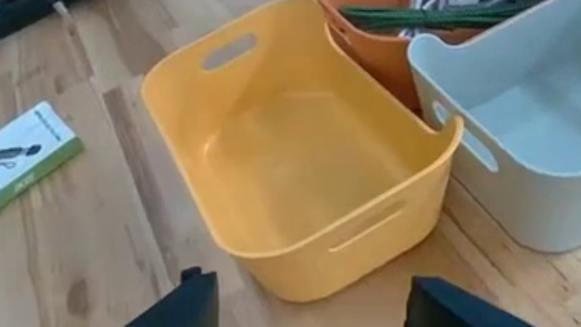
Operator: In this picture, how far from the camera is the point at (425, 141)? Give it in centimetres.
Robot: 32.4
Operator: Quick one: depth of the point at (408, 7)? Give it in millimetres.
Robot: 472
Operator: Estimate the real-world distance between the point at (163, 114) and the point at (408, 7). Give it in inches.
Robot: 9.1
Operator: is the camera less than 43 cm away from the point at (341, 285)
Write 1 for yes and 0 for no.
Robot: 1
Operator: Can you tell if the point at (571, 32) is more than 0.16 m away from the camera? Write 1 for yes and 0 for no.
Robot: 1
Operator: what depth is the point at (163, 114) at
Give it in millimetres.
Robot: 375
